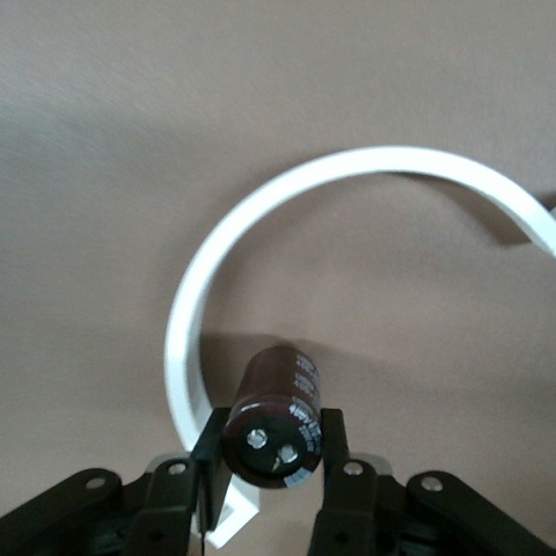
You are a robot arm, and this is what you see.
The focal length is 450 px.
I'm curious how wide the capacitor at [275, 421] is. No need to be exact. roughly 3 centimeters
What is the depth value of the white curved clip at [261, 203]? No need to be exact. roughly 15 centimeters
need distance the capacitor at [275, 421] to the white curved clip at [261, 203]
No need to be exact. roughly 7 centimeters
